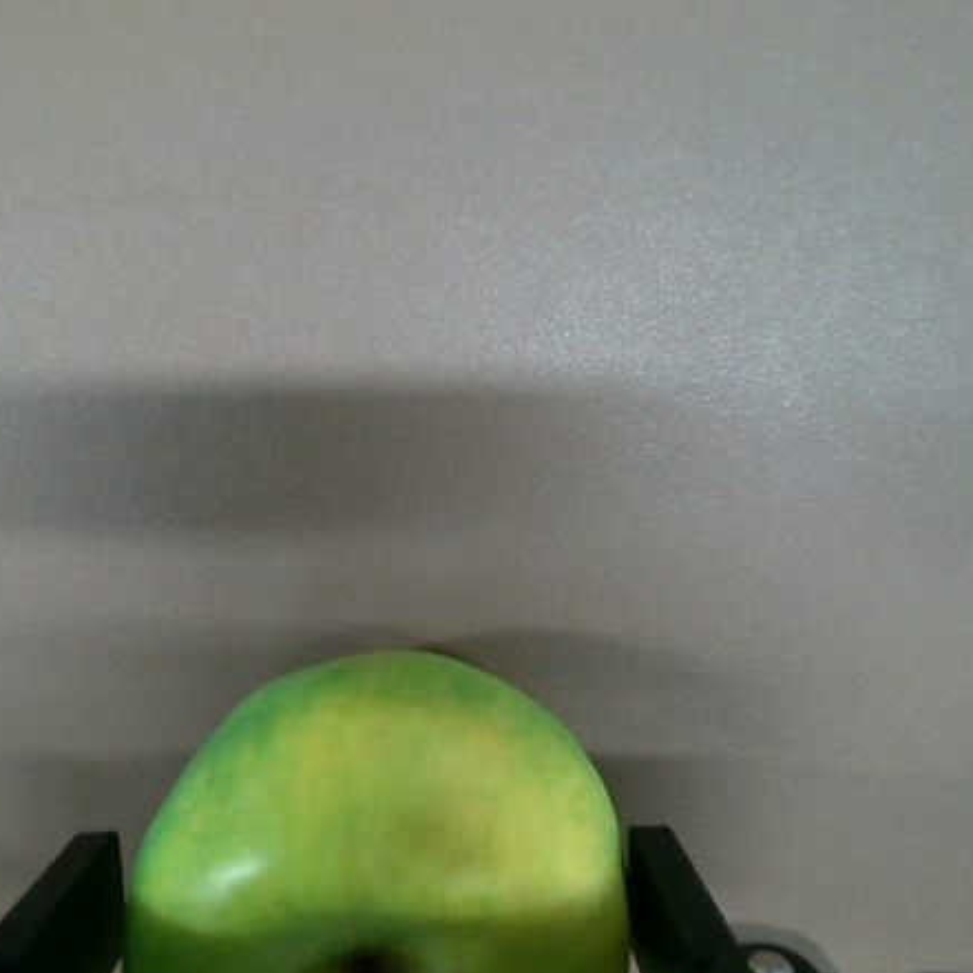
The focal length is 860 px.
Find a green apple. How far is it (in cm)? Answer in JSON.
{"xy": [379, 872], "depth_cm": 11.1}
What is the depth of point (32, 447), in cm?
17.1
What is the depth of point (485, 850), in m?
0.114
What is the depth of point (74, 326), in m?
0.166
